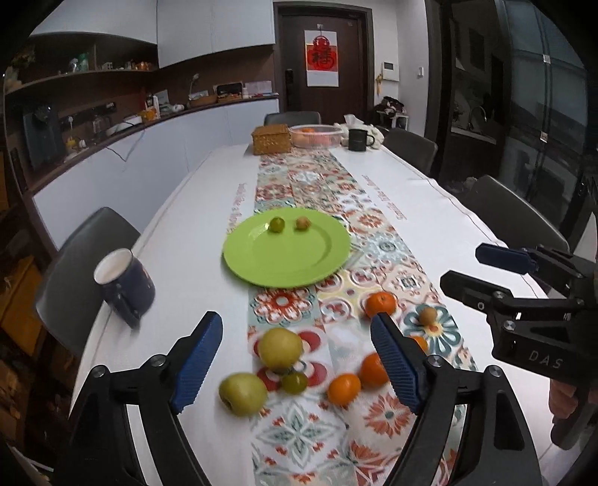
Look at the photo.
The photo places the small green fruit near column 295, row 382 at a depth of 208 millimeters.
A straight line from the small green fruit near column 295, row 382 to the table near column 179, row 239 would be 388 millimeters long.
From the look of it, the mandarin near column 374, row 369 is 203 millimeters from the camera.
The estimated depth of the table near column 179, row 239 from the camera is 454 millimeters.
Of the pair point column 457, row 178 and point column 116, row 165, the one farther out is point column 457, row 178.
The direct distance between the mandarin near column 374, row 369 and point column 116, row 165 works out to 1326 millimeters.
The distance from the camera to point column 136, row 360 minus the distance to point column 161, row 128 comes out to -1036 millimeters.
